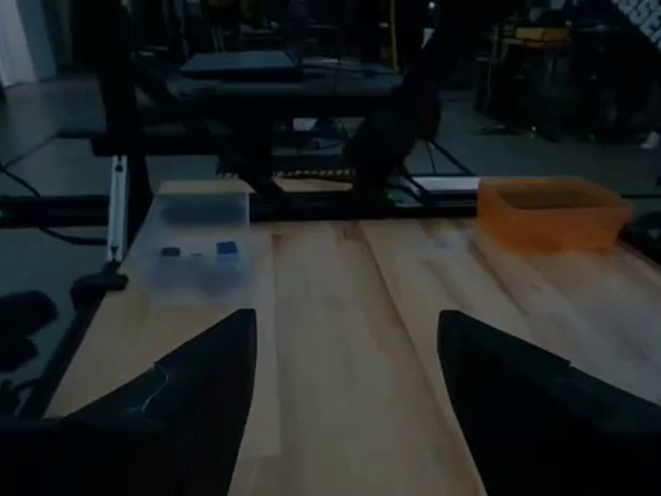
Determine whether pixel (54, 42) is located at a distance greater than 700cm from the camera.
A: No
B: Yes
A
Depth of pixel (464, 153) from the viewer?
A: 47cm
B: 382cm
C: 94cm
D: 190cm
B
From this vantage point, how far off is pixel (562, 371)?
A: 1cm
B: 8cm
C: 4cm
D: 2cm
B
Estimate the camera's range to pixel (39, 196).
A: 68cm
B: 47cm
A
